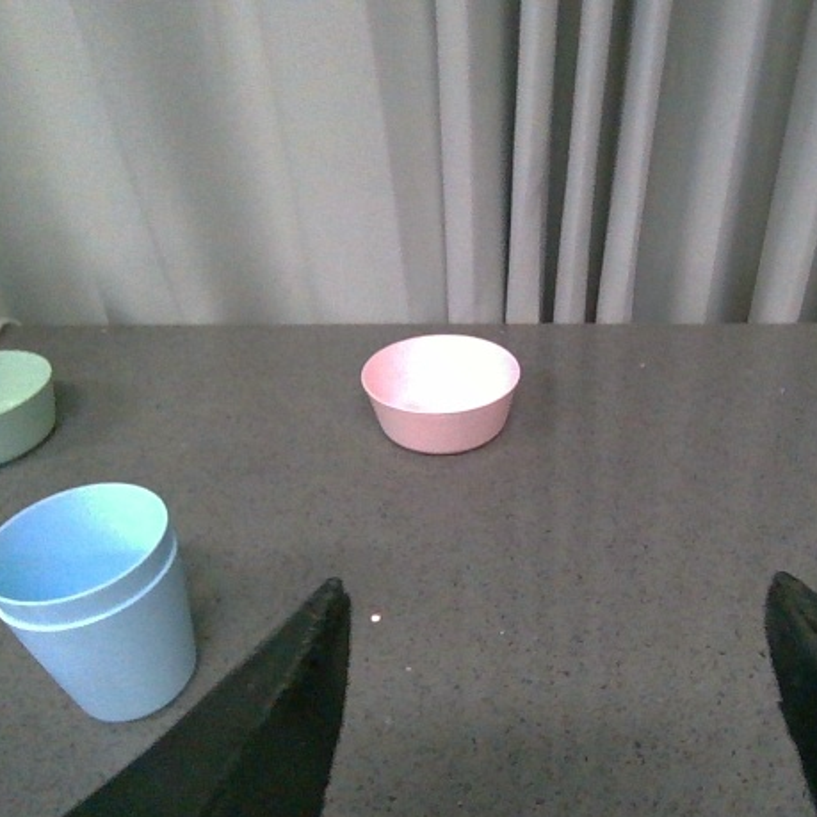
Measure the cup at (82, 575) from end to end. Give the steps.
True size ≈ 11.2 cm
Opposite edges: (56, 496), (130, 719)
Size in pixels = √((130 − 56)² + (719 − 496)²) = 235 px
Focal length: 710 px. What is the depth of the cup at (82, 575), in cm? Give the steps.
Distance from the camera = focal length × true size ÷ size in pixels = 710 × 11.2 ÷ 235 = 33.8 cm
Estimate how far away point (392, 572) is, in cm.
42.6
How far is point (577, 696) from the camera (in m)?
0.352
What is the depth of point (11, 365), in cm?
57.9
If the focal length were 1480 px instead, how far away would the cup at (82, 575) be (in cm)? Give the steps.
Distance from the camera = focal length × true size ÷ size in pixels = 1480 × 11.2 ÷ 235 = 70.5 cm
